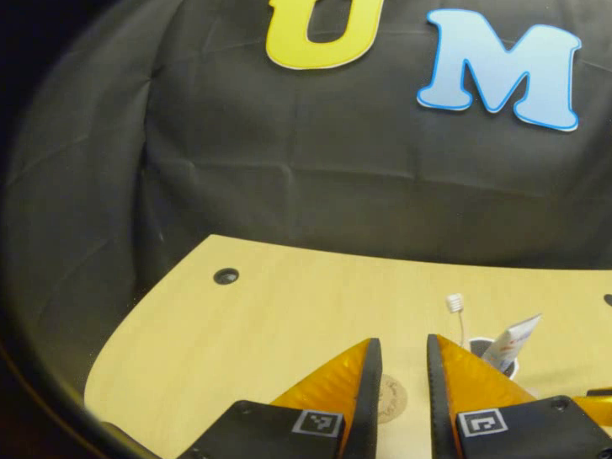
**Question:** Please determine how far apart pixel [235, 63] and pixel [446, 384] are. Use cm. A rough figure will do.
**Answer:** 87 cm.

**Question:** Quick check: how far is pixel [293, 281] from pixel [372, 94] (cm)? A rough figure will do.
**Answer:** 51 cm.

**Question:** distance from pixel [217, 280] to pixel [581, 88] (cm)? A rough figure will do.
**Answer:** 101 cm.

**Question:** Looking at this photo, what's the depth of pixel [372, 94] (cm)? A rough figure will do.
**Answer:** 54 cm.

